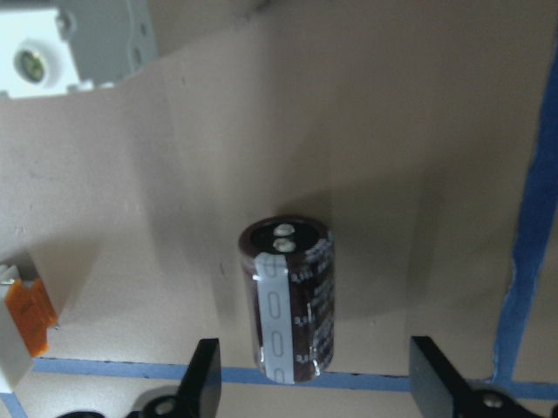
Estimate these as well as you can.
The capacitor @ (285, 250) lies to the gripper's left.
